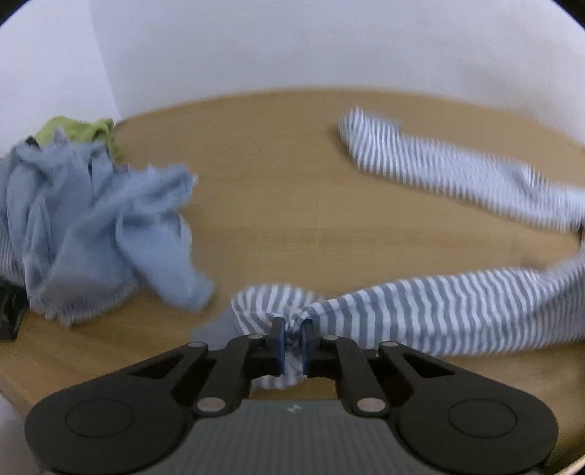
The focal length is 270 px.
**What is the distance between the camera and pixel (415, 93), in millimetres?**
around 581mm

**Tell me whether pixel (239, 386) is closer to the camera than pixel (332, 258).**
yes

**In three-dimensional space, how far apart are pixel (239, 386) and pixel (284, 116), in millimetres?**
around 543mm

